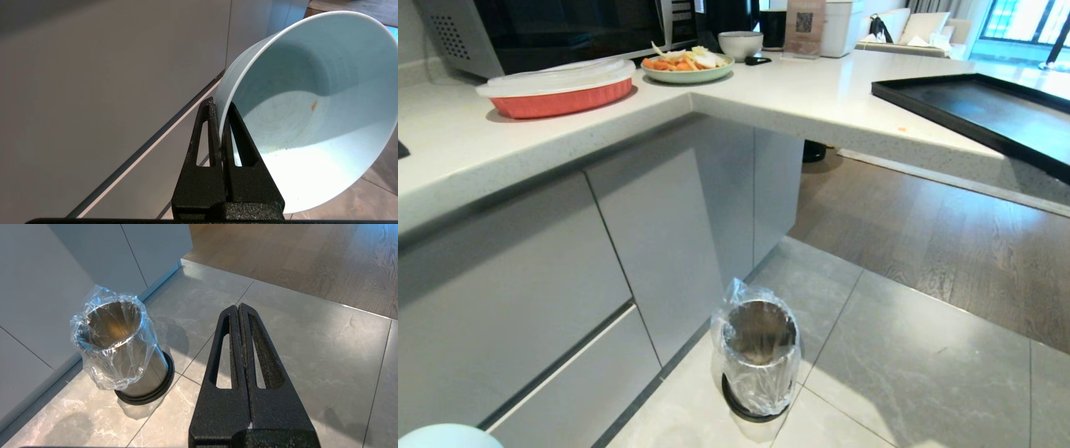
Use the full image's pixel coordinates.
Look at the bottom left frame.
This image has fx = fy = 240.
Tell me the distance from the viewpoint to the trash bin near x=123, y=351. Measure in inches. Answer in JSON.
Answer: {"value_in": 25.0}
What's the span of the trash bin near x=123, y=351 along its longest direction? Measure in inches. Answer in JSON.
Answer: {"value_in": 15.8}
